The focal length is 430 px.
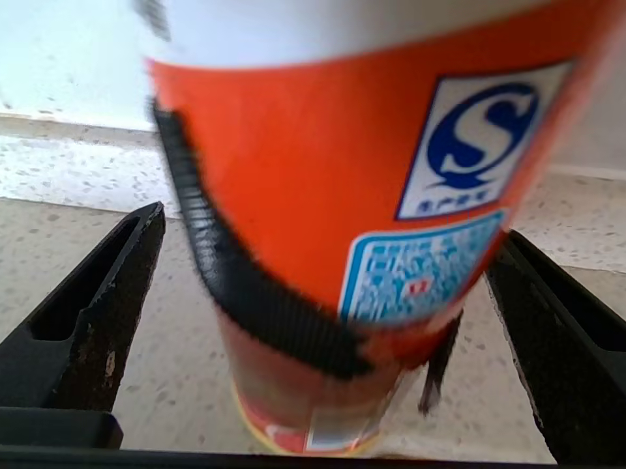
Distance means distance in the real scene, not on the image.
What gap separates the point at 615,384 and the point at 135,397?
0.139m

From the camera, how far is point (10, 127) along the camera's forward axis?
186 mm

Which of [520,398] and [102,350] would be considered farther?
[520,398]

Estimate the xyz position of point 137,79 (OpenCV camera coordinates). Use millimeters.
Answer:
(-74, -65, 172)

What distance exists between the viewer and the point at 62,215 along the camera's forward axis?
0.688 ft

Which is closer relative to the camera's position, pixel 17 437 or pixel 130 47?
pixel 17 437

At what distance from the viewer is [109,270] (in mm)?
93

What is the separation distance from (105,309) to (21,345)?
0.017 metres

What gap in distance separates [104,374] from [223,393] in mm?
72

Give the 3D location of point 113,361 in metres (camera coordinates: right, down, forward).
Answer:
(-0.043, 0.028, 0.088)

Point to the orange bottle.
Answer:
(358, 195)

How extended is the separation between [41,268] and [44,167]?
0.049m

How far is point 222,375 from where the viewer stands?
0.153m

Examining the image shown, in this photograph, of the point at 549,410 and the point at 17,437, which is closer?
the point at 17,437

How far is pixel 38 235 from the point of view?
200 mm

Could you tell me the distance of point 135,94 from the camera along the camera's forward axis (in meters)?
0.177

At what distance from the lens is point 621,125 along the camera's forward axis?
0.161 m

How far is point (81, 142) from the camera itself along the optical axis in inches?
7.25
